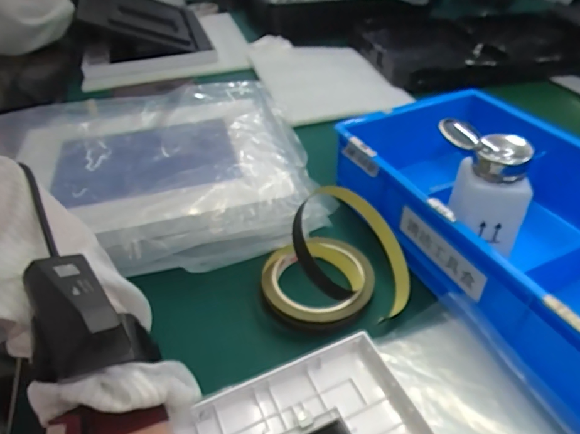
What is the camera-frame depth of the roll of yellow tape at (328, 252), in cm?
36.1
